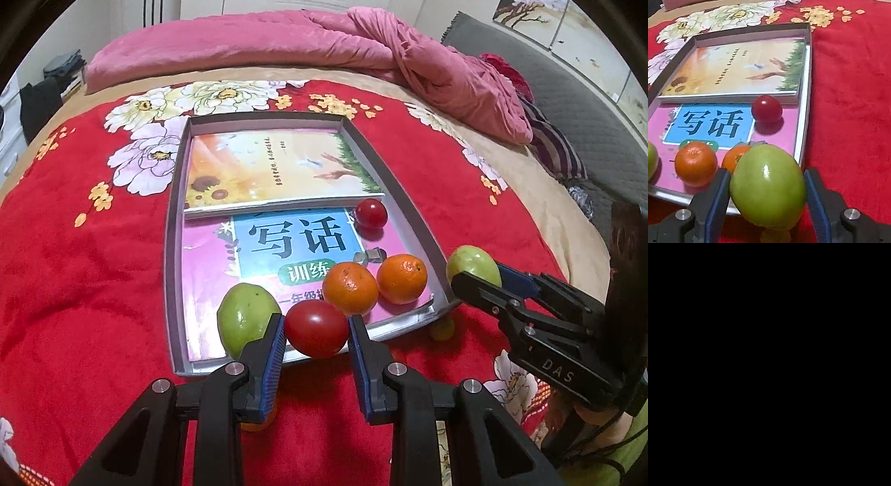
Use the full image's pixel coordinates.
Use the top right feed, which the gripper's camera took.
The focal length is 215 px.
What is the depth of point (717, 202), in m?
0.09
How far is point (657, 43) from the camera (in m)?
0.46
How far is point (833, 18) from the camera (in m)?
0.35
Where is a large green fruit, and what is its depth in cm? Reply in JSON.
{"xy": [768, 185], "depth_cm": 10.1}
